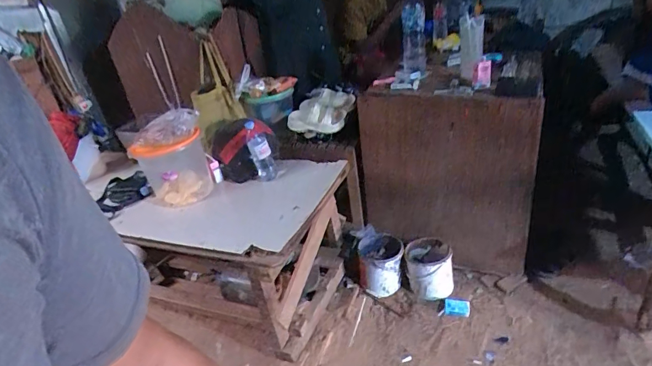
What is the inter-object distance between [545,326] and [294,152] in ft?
3.794

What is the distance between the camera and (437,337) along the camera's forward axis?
158.4 centimetres

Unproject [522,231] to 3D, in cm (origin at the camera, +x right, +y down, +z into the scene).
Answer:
(70.9, 17.4, 156.6)

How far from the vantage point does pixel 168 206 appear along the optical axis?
1.559 metres

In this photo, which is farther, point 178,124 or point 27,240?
point 178,124

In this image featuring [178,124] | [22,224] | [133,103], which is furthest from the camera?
[133,103]

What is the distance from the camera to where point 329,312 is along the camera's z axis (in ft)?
5.601

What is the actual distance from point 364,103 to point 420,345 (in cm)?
93.4

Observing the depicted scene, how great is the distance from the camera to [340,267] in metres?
1.812

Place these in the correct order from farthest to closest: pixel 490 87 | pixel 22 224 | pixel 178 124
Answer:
pixel 178 124 > pixel 490 87 > pixel 22 224

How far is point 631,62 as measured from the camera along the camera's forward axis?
1.352 meters

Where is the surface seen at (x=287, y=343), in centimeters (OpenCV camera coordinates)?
(-13.5, 56.0, 151.3)

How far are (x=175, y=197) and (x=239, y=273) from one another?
380mm

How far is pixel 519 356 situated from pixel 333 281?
28.14 inches

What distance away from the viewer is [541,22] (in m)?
1.690

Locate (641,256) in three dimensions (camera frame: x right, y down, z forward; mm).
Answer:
(1120, 260, 1544)

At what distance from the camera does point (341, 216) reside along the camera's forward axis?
1.866m

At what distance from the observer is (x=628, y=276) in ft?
5.037

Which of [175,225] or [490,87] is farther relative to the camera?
[175,225]

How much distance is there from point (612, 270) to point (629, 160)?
498 millimetres

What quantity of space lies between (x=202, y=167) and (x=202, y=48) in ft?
1.475

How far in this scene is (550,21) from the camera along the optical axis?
1.722 meters

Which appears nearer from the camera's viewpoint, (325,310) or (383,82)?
(383,82)
